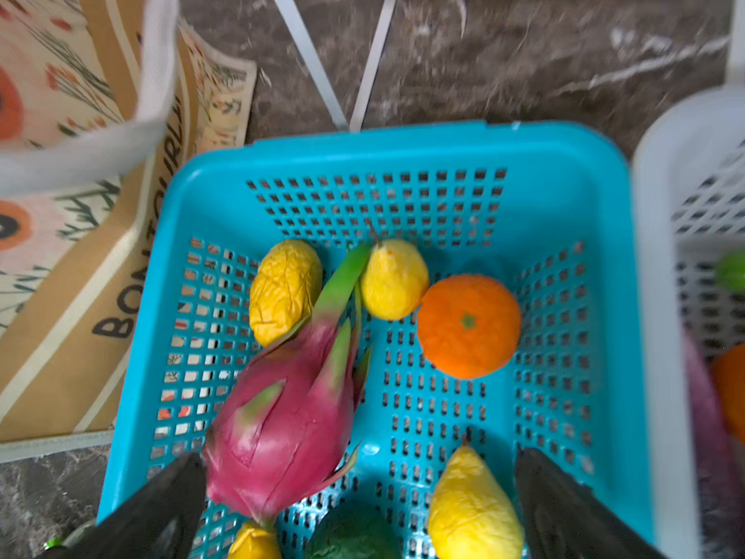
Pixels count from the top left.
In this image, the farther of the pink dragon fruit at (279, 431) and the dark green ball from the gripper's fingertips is the dark green ball.
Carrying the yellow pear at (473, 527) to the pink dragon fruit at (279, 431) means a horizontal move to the left in the frame.
